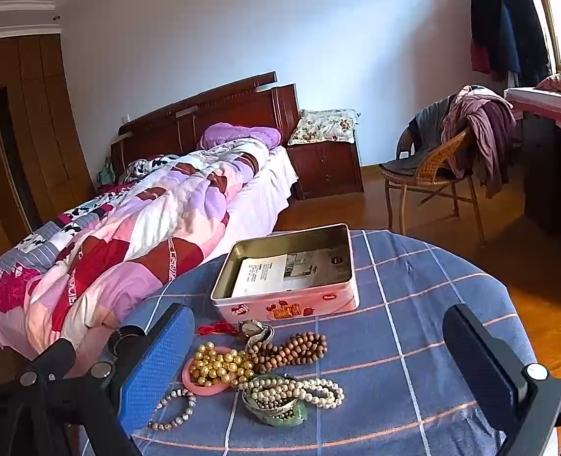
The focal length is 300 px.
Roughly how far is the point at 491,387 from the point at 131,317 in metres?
0.53

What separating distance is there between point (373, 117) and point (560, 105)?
5.560ft

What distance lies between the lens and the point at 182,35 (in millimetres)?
2345

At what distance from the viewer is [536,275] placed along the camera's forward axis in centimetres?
95.5

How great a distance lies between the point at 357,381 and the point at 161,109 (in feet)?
9.78

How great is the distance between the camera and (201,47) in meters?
2.37

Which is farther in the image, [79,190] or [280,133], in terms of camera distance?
[79,190]

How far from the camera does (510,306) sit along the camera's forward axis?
271 mm

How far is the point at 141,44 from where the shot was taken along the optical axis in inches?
96.32

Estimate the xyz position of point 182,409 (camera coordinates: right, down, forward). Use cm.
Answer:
(-11.9, 20.8, 29.1)

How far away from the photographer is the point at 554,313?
75.8 centimetres

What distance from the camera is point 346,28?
6.753 feet

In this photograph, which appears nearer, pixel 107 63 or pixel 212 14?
pixel 212 14

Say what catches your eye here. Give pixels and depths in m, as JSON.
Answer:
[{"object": "tin", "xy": [287, 306], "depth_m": 0.385}, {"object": "worktop", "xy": [413, 421], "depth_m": 0.209}]

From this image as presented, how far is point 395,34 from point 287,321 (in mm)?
2522

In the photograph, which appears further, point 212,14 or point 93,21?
point 93,21

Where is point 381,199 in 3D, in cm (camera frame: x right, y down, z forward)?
(71.9, -20.4, 207.6)

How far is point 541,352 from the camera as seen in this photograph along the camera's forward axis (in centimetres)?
66.7
